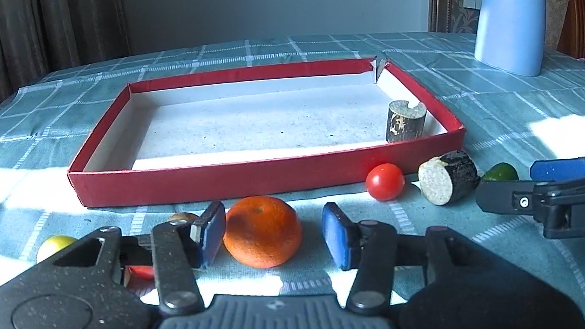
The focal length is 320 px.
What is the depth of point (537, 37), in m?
0.412
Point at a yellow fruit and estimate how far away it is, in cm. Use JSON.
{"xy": [49, 244], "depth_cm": 13.9}
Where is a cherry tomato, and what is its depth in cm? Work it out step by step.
Location: (384, 182)
Endpoints: (369, 194), (401, 171)
Span in pixels = sqrt((401 - 369)^2 + (194 - 171)^2) = 39 px
True span: about 2.7 cm
Distance from the camera = focal length * true span / span in pixels = 320 * 2.7 / 39 = 22.2 cm
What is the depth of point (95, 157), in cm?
24.2
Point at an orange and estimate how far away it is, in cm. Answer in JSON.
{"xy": [263, 234], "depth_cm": 15.9}
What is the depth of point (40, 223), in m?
0.192
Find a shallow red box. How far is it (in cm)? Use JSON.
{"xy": [258, 130], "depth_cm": 30.3}
